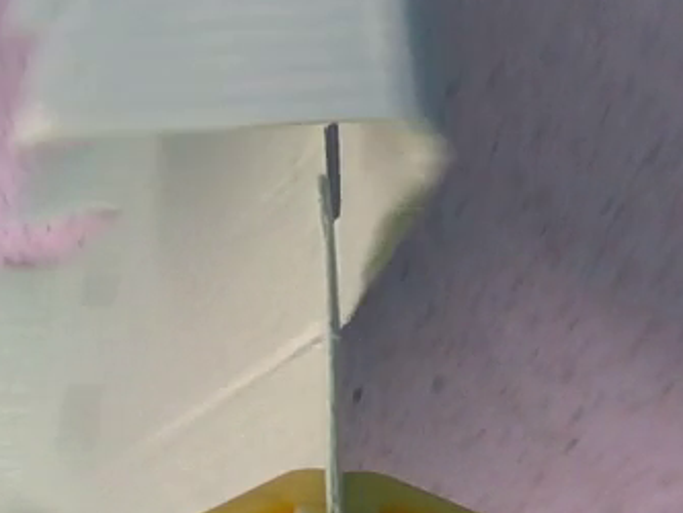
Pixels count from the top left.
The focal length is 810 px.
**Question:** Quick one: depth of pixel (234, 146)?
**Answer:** 315 millimetres

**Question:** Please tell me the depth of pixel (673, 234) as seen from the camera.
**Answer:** 261 millimetres

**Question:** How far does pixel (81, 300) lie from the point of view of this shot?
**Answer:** 307 millimetres

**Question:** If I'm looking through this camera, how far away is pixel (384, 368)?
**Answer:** 269 millimetres

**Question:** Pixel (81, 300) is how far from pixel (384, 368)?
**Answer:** 122 millimetres

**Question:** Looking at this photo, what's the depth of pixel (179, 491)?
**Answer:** 274 millimetres

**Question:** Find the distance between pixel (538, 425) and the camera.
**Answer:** 251 millimetres

